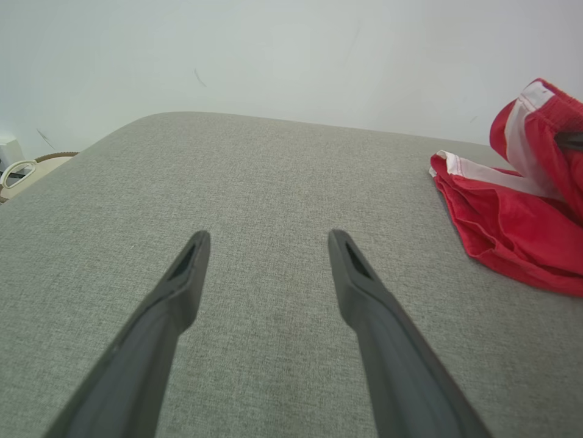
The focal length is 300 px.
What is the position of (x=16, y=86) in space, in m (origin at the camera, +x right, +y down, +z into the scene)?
(-0.657, -0.317, 0.619)

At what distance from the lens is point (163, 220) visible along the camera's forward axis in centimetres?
23.6

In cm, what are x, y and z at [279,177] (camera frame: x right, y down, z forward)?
(-1.3, -4.1, 29.2)

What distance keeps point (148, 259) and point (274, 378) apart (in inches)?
4.65

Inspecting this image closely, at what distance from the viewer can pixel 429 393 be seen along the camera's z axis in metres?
0.057

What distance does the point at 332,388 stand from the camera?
0.159 metres

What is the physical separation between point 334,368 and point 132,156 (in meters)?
0.299

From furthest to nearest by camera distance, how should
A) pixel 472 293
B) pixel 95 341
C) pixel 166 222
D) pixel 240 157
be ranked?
pixel 240 157 → pixel 166 222 → pixel 472 293 → pixel 95 341

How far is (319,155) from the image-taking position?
0.340 meters

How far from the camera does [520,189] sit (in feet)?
0.834

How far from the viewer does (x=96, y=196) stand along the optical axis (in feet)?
0.843

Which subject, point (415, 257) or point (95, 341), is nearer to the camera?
point (95, 341)

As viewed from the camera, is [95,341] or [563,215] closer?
[95,341]

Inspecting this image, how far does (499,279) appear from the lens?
21.8 cm

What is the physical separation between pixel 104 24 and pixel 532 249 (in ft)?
2.470

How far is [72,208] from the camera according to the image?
244 mm

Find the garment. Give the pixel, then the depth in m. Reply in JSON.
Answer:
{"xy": [516, 230], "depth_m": 0.228}

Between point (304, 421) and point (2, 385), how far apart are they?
0.160 m
